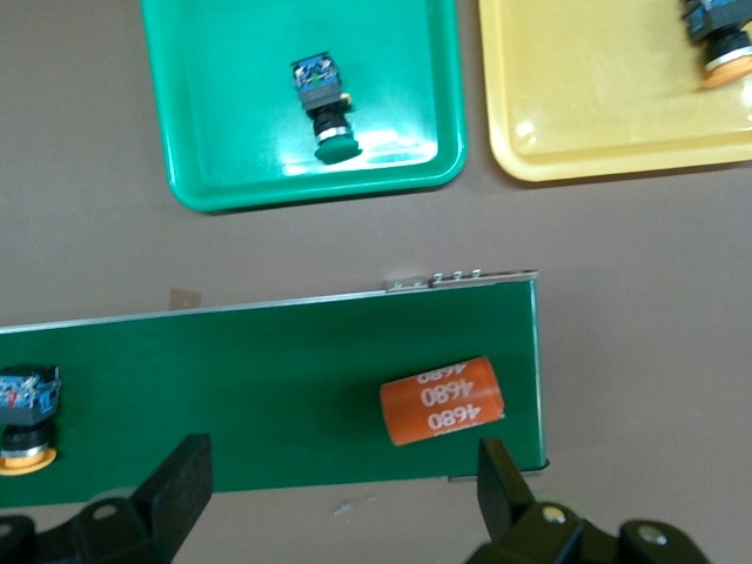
- Work out how far left or right the belt located at (235, 389) is from the claw.
- To be in line with the belt located at (235, 389), the fingertips should slide 9.9 centimetres to the left.
- Project the fingertip-to-yellow button located at (22, 417) vector onto the approach axis: how long is it?
- Moving straight along its axis, the tool tip reaches the level of the yellow button located at (22, 417) after 17.0 centimetres.
- Could you estimate how far the green tray located at (235, 176) is from the fingertips of the gripper?
- The green tray located at (235, 176) lies roughly 30.9 centimetres from the fingertips.
- What lateral correction lines the TCP up with the yellow button located at (22, 417)?
- The lateral move that lines the hand up with the yellow button located at (22, 417) is 25.4 centimetres to the left.
- How much should the hand move in the plane at right angles to the fingers to point right at the yellow tray located at (586, 116)?
- The gripper is lined up with the yellow tray located at (586, 116) once it moves 18.9 centimetres to the right and 17.5 centimetres up.
